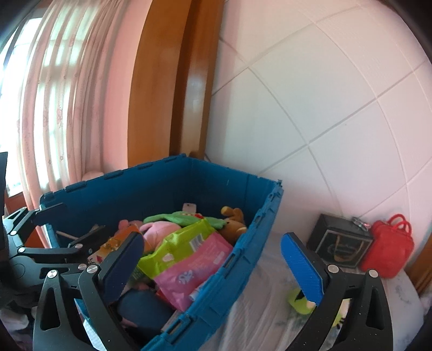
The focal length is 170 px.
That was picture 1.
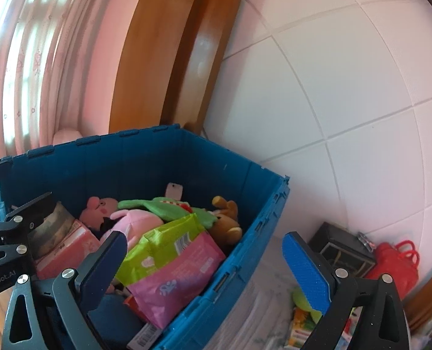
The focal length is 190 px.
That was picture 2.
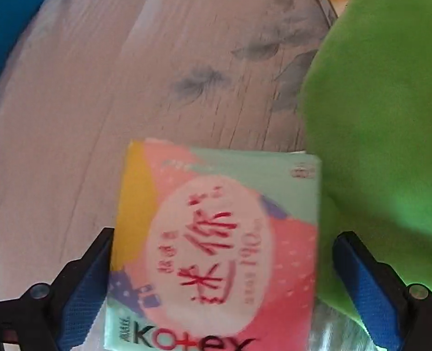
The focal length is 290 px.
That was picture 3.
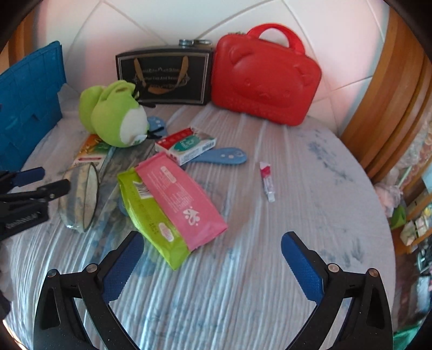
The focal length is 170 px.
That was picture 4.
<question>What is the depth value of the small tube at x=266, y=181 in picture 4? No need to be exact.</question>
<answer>Roughly 12 in.</answer>
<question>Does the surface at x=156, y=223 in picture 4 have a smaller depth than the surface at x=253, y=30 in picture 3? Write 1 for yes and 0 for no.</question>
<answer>0</answer>
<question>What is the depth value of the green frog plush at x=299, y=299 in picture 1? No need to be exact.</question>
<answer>Roughly 13 in.</answer>
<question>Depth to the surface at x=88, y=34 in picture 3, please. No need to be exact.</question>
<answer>Roughly 8 in.</answer>
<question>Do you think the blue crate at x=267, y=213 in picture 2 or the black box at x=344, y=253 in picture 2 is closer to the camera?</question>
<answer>The blue crate.</answer>
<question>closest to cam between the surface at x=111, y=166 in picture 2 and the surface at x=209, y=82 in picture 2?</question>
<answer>The surface at x=111, y=166 in picture 2.</answer>
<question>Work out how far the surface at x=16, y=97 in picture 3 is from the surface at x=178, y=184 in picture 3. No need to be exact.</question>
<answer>Roughly 7 in.</answer>
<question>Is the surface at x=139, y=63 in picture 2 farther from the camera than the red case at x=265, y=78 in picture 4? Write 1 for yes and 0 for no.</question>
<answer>1</answer>
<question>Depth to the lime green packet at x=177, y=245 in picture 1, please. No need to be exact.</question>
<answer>Roughly 10 in.</answer>
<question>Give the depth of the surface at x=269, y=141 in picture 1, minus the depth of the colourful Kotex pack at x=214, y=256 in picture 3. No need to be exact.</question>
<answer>22 in.</answer>
